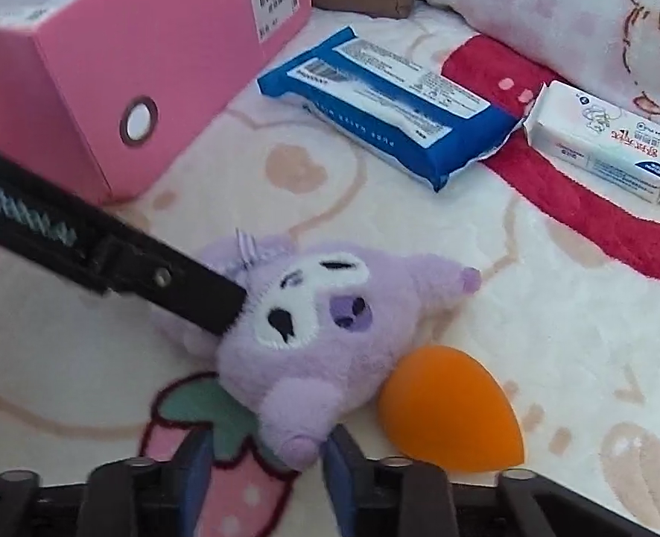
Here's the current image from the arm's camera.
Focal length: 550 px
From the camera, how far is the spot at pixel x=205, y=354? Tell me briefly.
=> The spot at pixel x=205, y=354 appears at a camera distance of 20.6 centimetres.
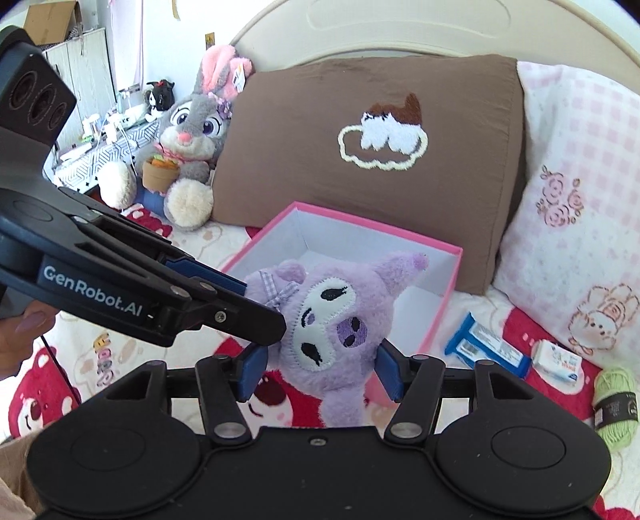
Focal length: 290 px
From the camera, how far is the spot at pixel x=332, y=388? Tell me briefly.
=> The spot at pixel x=332, y=388 appears at a camera distance of 13.3 centimetres.
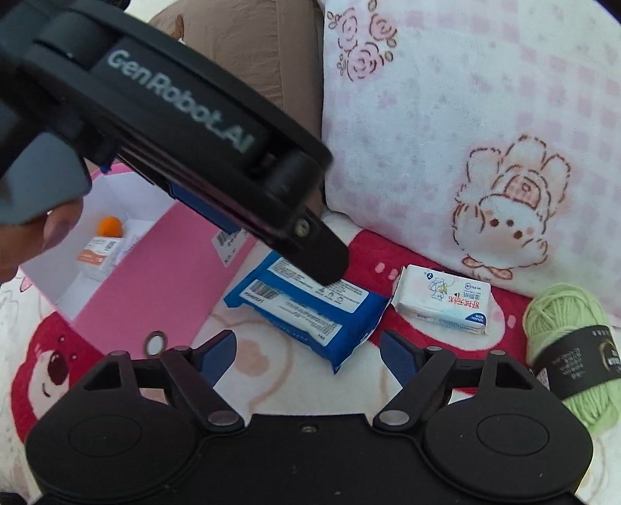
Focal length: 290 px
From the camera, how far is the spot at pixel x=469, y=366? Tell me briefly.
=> The spot at pixel x=469, y=366 appears at a camera distance of 8.1 centimetres.
